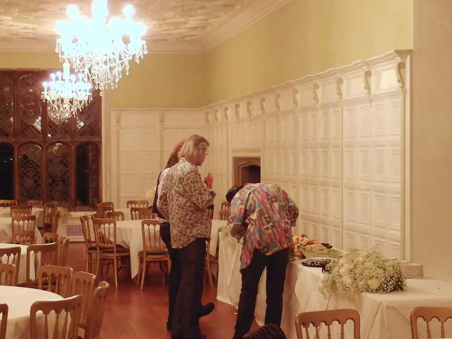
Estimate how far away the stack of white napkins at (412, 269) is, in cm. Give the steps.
Opposite edges: (401, 270), (423, 270)
Real span ~ 18.5 cm
Span in pixels = 423 - 401 = 22 px
Focal length ~ 700 px
Depth = focal length * real span / span in pixels = 700 * 18.5 / 22 = 588.6 cm
